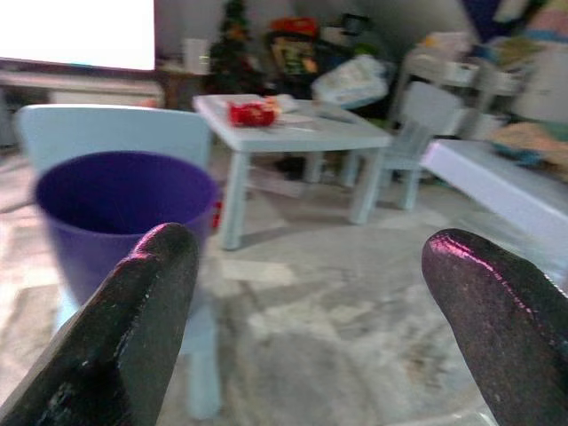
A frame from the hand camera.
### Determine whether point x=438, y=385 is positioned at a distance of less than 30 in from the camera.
No

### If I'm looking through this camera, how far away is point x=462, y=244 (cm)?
8.6 cm

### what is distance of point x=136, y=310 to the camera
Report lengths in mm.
63 mm

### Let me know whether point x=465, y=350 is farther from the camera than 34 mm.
Yes

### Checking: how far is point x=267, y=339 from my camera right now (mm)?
1060 mm

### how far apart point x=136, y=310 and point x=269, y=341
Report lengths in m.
1.060 m

